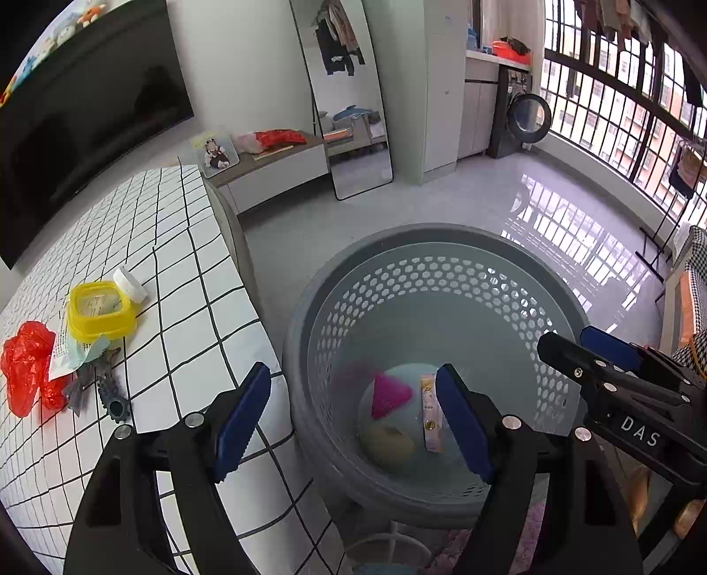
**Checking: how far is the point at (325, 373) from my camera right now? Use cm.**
about 24.1 centimeters

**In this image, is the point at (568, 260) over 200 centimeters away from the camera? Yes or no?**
no

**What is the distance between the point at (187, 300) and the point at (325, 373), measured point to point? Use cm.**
about 13.8 centimeters

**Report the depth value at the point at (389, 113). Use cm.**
about 133.9 centimeters

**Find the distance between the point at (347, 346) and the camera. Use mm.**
about 293 millimeters

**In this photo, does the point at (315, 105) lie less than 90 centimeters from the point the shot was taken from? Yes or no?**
no

